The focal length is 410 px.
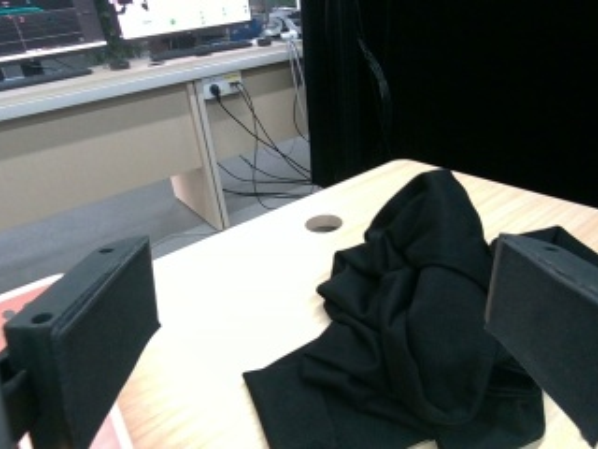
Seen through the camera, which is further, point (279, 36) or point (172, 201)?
point (172, 201)

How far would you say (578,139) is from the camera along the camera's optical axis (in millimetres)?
1019

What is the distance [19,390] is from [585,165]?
1228 mm

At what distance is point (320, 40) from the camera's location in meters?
1.48

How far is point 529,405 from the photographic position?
0.860 feet

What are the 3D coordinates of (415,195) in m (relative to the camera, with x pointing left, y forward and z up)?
(-0.103, 0.361, 0.026)

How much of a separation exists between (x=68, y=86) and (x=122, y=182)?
382mm

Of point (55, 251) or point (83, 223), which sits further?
point (83, 223)

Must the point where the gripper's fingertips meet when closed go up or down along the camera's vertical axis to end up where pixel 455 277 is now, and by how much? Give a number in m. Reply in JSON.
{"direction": "down", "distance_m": 0.029}

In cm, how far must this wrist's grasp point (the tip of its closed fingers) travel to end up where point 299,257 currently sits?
36.7

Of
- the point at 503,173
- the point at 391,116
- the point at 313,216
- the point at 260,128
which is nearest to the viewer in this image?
the point at 313,216

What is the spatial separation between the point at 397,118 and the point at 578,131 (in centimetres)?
60.6

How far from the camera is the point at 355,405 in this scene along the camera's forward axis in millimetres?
288

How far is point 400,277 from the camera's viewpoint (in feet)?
1.01

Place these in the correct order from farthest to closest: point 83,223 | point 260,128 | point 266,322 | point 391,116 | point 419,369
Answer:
point 83,223, point 260,128, point 391,116, point 266,322, point 419,369

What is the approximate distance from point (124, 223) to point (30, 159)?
0.80 meters

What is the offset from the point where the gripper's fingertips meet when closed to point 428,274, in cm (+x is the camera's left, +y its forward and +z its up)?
(-8.4, 17.4, -2.7)

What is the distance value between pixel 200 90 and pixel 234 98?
15.7 centimetres

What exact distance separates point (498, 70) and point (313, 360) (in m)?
1.13

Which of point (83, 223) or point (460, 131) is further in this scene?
point (83, 223)

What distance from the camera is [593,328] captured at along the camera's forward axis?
0.07m

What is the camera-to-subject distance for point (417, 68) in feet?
4.45

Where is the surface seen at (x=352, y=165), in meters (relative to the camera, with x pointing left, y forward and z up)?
(-0.211, 1.628, 0.235)

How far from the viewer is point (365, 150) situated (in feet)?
5.35

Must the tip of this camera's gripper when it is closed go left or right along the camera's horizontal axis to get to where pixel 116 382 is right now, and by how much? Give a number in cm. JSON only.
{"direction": "left", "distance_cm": 4.3}

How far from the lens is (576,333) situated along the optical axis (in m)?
0.07

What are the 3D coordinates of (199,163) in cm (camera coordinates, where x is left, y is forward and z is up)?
(43.3, 174.3, 26.2)
